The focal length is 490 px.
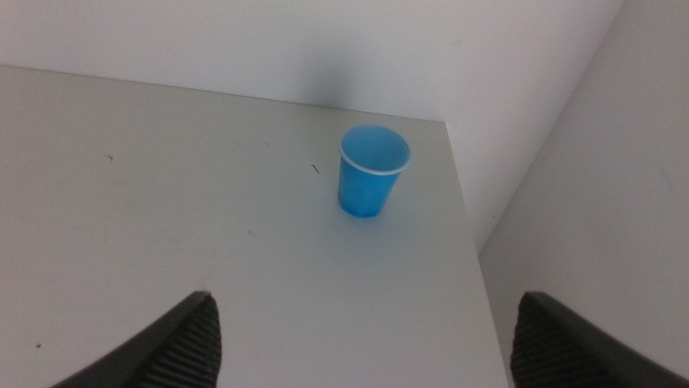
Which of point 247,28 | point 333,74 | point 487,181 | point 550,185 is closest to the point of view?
point 247,28

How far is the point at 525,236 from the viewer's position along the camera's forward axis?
705 millimetres

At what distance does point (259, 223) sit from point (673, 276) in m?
0.384

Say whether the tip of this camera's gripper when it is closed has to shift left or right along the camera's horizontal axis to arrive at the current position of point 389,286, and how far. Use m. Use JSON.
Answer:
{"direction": "right", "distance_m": 0.035}

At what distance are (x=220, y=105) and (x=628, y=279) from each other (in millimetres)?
494

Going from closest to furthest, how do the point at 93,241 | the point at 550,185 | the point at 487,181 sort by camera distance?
the point at 93,241 → the point at 550,185 → the point at 487,181

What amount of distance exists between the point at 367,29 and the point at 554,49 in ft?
0.739

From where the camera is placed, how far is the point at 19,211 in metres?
0.448

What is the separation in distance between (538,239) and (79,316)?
55.6 centimetres

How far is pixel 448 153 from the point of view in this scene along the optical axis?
610 mm

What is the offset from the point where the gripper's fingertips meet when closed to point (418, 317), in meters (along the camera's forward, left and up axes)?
(0.316, -0.059, -0.079)

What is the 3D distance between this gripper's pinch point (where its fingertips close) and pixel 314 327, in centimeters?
30.7

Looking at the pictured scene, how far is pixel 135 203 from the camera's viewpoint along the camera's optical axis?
0.476 meters

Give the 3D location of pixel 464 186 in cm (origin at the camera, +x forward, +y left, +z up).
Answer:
(75.3, -18.5, 0.9)

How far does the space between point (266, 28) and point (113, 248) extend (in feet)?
0.950

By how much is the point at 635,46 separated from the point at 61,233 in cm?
59.9

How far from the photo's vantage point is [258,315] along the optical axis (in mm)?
413

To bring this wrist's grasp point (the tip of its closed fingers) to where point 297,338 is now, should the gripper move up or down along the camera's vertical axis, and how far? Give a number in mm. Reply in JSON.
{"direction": "down", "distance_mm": 89}

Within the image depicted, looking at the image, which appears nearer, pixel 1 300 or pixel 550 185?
pixel 1 300

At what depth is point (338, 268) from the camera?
0.460 meters

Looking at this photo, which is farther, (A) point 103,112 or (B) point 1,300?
(A) point 103,112

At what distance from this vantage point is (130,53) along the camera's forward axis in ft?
1.895

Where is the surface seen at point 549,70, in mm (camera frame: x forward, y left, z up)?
(603, -252, 151)

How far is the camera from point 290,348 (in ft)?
1.300

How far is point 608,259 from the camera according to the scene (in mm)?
529

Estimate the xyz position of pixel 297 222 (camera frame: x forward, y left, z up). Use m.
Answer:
(0.491, 0.048, -0.030)

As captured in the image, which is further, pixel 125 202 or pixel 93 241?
pixel 125 202
